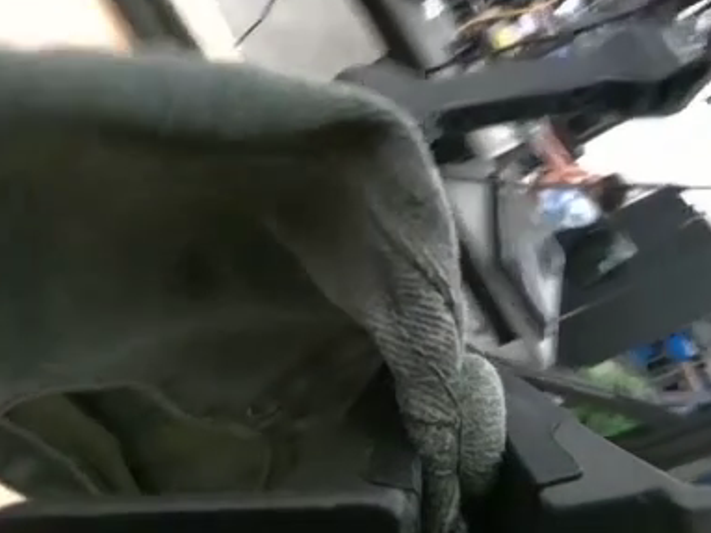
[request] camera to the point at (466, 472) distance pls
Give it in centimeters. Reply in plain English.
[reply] The range from the camera to the point at (466, 472) is 7.2 cm.
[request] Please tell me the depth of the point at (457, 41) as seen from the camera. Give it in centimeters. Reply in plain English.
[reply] From the viewpoint of this photo, the point at (457, 41) is 108.6 cm away.
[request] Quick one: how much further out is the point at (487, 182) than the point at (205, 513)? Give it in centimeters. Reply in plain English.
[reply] How much farther the point at (487, 182) is than the point at (205, 513) from the camera: 108.9 cm.
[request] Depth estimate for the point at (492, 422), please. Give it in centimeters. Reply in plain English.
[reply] The range from the camera to the point at (492, 422) is 7.3 cm.
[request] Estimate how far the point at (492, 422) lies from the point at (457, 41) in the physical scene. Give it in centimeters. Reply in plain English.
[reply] Taking depth into account, the point at (457, 41) and the point at (492, 422) are 111.4 cm apart.
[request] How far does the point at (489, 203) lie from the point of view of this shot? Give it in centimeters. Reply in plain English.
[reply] The camera is separated from the point at (489, 203) by 105.0 cm.
